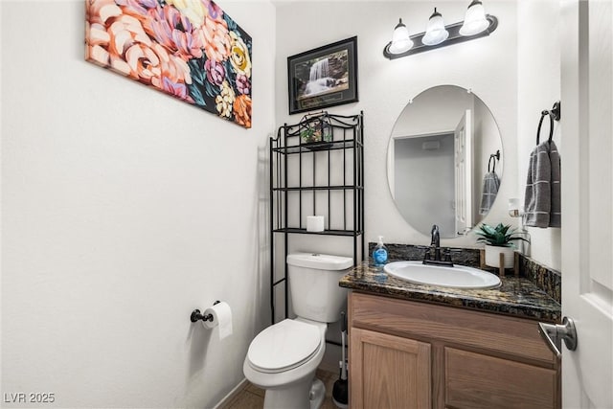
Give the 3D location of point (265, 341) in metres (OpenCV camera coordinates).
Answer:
(-0.21, 0.72, 1.34)

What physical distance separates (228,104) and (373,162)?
3.24 feet

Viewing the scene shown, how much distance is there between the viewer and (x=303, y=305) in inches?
63.4

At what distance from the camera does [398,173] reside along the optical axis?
1.64 m

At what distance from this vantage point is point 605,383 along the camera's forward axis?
392 mm

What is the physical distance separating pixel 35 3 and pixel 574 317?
1.63 metres

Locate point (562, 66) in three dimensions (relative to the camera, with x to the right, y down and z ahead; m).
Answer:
(0.57, -0.30, 0.56)

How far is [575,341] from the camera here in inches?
19.2

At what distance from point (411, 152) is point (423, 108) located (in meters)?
0.27

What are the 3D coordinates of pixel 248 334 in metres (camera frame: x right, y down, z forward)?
(-0.39, 0.87, 1.71)

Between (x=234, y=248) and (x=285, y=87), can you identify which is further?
(x=285, y=87)

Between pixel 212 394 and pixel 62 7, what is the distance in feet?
5.96

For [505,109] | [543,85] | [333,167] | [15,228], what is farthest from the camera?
[333,167]

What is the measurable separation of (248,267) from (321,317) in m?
0.57

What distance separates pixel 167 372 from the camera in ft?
3.89

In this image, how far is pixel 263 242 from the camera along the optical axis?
6.20 ft

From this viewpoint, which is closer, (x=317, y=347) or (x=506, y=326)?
(x=506, y=326)

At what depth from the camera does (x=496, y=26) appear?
138cm

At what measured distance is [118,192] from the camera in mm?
1004

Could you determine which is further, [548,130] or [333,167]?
[333,167]

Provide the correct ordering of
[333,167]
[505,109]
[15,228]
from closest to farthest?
[15,228] < [505,109] < [333,167]

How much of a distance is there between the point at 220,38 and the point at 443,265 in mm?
1804

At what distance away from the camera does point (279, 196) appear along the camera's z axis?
1984mm
